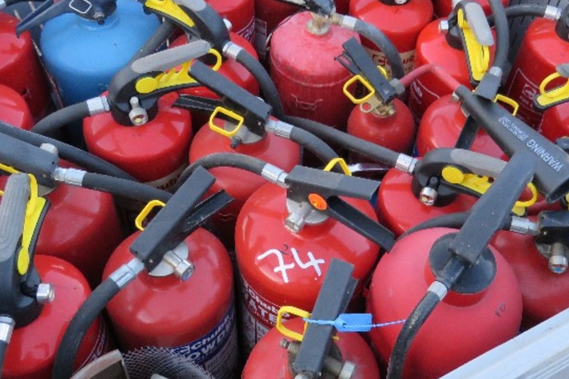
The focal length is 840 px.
I want the one farther from the camera, the grey rubber handle grip at pixel x=9, y=219 or the point at x=187, y=287. the point at x=187, y=287
does the black carrying handle at pixel x=5, y=259 sit further than 60cm away from the lens
(yes/no) yes
From the camera's point of view, is the point at x=25, y=345 more than 140cm away? (yes/no) no
what depth is the red extinguisher body at pixel x=30, y=340 at 96cm
At what distance from the camera does the point at x=384, y=308 appear? 100cm
I need to know if the point at x=100, y=52 is closer than 200cm to the camera. (yes/no) yes
